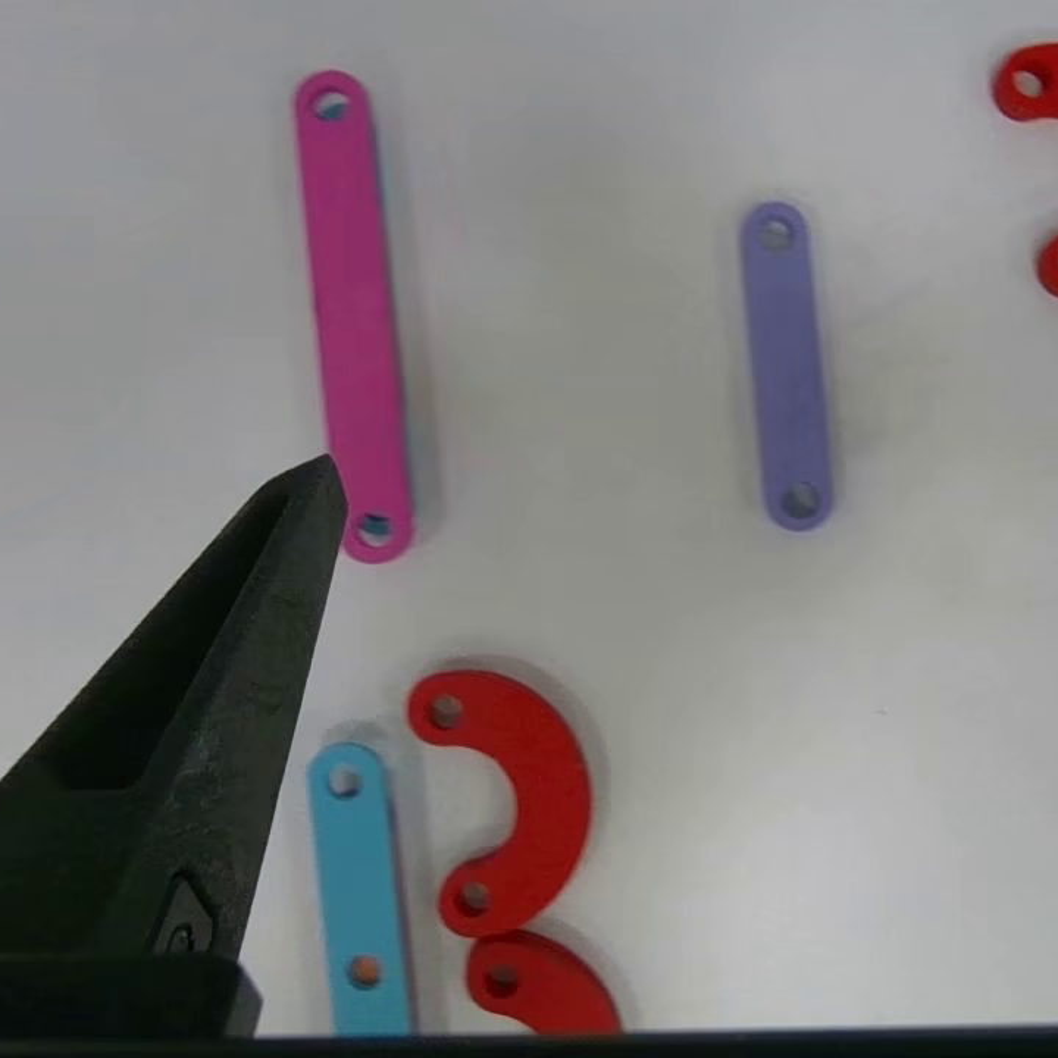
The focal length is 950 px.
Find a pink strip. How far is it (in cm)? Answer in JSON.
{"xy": [360, 372], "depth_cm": 24.8}
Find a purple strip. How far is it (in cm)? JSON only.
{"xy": [779, 276], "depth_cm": 25.3}
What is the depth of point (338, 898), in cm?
24.6
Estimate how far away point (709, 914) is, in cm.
25.7
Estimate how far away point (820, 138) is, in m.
0.262
